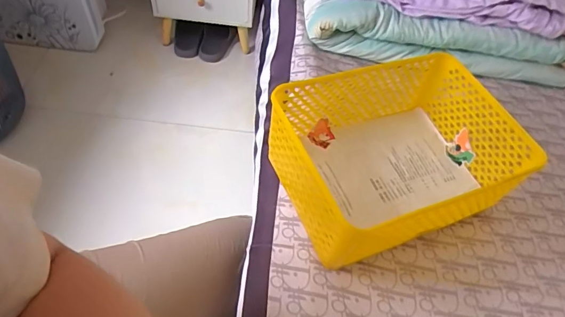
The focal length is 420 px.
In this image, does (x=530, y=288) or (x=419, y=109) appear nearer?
(x=530, y=288)

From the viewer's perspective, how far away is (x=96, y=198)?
4.334ft

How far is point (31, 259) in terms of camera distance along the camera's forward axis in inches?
11.52

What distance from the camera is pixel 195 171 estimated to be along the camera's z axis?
4.245ft

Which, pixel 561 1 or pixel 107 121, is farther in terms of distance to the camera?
pixel 107 121

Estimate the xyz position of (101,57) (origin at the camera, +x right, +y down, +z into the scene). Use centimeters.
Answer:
(-60.3, -33.6, 138.8)

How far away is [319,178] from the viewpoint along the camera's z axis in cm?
43.8

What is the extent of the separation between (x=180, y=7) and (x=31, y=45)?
0.495 m

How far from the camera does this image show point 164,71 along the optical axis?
143.7 cm

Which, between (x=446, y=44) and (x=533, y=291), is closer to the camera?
(x=533, y=291)

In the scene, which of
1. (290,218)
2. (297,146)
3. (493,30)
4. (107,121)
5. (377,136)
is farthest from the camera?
(107,121)

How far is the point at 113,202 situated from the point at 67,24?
565mm

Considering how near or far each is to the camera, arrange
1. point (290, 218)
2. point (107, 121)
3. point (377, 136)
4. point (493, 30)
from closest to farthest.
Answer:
point (290, 218) → point (377, 136) → point (493, 30) → point (107, 121)

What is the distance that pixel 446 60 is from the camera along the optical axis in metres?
0.565

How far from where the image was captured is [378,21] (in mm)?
690

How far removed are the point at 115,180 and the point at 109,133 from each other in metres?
0.148

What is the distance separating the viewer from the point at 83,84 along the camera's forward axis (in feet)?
4.372

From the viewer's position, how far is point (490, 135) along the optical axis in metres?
0.544

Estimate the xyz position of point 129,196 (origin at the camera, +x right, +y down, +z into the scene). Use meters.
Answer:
(-0.484, 0.120, 1.319)

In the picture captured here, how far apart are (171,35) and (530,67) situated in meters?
1.133

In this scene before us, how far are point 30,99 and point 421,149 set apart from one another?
123.3 centimetres

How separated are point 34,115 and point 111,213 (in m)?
0.390

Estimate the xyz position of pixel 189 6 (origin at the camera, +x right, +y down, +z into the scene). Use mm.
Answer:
(-293, -480, 1313)
